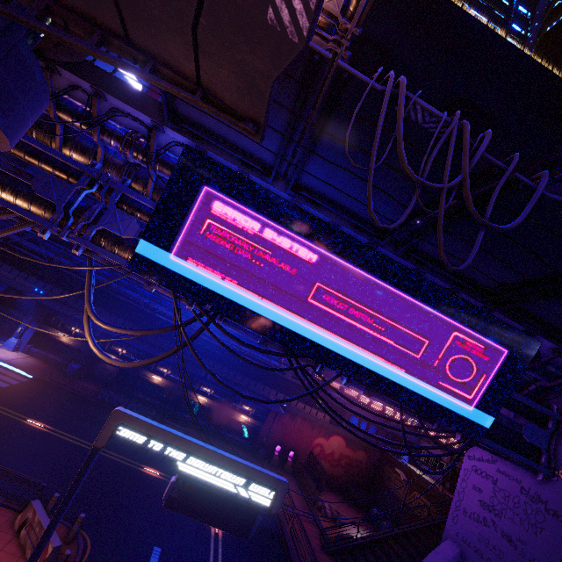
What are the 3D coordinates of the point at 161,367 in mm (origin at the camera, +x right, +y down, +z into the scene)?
(-12597, 9090, 29531)

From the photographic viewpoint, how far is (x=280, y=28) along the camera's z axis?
86.0 inches

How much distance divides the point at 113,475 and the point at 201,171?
61.3 feet

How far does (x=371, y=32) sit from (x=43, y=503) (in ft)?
248

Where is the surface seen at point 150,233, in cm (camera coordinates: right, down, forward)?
(-414, -152, 893)

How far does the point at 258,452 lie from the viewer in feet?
95.5

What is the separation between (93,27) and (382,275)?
8898 mm

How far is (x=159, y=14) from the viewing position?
8.55ft

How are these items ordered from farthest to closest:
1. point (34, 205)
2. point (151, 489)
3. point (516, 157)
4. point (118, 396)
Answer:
point (118, 396) > point (151, 489) > point (34, 205) > point (516, 157)

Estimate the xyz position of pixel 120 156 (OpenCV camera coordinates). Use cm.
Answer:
(-595, -461, 1043)

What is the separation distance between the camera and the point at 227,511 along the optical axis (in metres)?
7.63

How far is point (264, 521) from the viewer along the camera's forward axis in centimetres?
1956

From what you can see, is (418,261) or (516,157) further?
(418,261)

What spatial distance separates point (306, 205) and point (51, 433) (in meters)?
21.5

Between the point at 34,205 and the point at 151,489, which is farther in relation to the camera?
the point at 151,489

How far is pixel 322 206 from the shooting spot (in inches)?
373

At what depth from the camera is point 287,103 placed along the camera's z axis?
263 inches

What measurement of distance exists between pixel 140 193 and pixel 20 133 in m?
4.22

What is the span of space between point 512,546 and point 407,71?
234 feet

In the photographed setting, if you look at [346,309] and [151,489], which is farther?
[151,489]

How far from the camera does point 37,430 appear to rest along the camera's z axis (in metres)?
17.5

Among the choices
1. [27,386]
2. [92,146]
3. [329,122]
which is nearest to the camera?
[329,122]

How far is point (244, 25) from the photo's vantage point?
7.58 feet
